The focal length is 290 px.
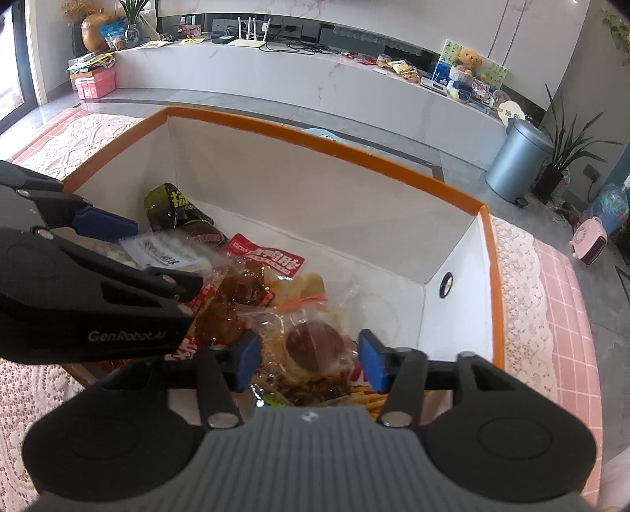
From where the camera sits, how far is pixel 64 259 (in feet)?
0.240

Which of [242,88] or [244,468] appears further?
[242,88]

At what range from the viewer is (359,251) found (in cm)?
27.0

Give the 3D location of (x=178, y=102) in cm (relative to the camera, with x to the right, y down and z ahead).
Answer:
(-74.4, -91.7, 135.7)

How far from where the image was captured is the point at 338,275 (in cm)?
27.1

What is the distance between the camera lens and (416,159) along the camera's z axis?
129.0cm

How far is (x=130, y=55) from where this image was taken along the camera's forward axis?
127.0 centimetres

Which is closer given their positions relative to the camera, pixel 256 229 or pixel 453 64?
pixel 256 229

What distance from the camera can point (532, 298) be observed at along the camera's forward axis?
30.6cm

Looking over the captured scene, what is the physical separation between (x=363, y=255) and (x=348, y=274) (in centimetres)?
2.2

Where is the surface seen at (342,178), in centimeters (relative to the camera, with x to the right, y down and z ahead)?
(2.5, -6.8, 22.0)

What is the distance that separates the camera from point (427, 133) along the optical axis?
4.454 ft

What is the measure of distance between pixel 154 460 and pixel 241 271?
0.167 m

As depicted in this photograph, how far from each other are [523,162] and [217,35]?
1.859 metres

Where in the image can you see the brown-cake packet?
(310, 342)

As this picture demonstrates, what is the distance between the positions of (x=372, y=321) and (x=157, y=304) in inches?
7.41

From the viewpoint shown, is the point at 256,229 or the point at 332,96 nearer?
the point at 256,229

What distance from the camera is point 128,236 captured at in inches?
6.57
